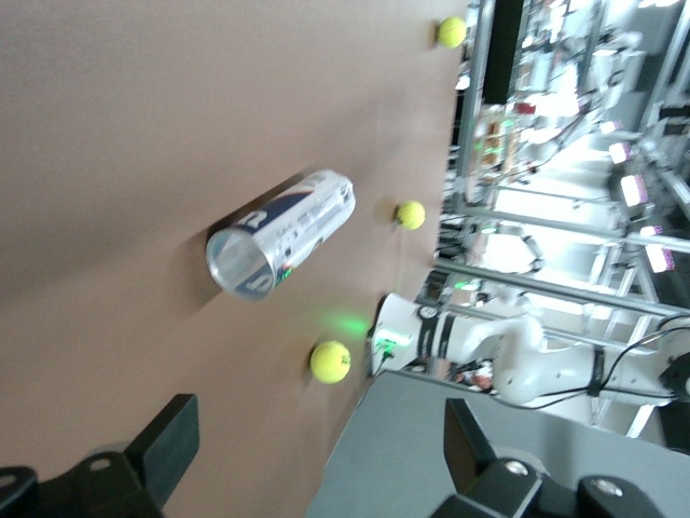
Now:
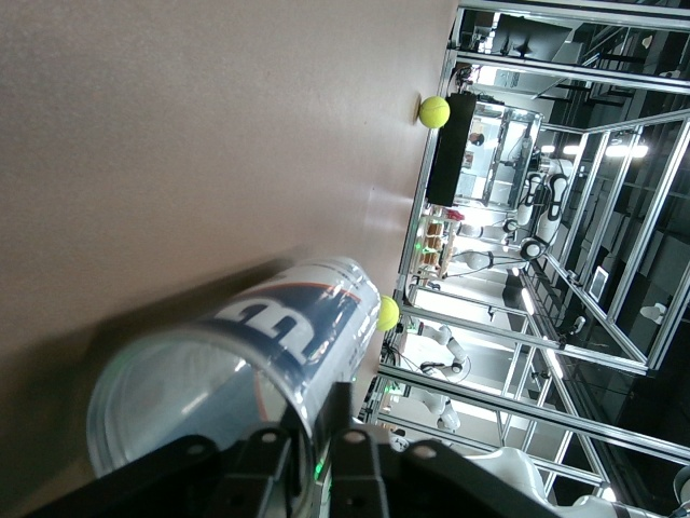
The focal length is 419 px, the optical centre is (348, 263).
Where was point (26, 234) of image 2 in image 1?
[186, 200]
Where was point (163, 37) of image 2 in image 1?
[213, 121]
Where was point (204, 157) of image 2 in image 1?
[238, 156]
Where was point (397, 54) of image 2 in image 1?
[384, 14]
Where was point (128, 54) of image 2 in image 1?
[203, 134]
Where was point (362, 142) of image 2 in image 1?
[355, 97]
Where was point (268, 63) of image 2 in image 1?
[263, 99]
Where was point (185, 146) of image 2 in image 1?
[229, 155]
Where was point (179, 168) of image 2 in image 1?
[228, 165]
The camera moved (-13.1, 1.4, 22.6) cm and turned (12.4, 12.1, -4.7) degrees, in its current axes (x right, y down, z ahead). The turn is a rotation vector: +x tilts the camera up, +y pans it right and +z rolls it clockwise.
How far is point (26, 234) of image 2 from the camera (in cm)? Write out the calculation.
In image 1: (186, 200)
Lens distortion: small
Corrected for the turn = (186, 200) rotated by (-12.4, -12.1, 4.7) degrees = (79, 271)
Disparity in x = 79 - 26 = 53 px
Pixels from centre = 79 - 348 = -269 px
Depth = (focal length * move right - pixels from centre * move ahead) / disparity = (419 * (-13.1) - (-269) * 22.6) / 53 = (-5488.9 - (-6079.4)) / 53 = 590.5 / 53 = 11.1 cm
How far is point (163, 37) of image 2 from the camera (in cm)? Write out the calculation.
In image 1: (213, 121)
Lens distortion: small
Corrected for the turn = (213, 121) rotated by (-12.4, -12.1, 4.7) degrees = (126, 194)
Disparity in y = 194 - 37 = 157 px
Pixels from centre = 194 - 263 = -69 px
Depth = (focal length * move down - pixels from centre * move ahead) / disparity = (419 * 1.4 - (-69) * 22.6) / 157 = (586.6 - (-1559.4)) / 157 = 2146 / 157 = 13.7 cm
